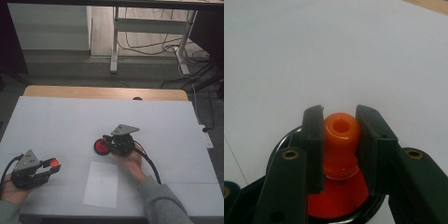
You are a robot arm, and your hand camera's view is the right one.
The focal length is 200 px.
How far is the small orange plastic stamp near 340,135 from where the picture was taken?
8.8cm.
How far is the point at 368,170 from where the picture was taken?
7.9cm.
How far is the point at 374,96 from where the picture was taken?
17.2cm.
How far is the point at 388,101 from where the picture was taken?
16.8cm.
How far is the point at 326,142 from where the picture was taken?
8.8cm.
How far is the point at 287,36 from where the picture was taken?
23.9cm.
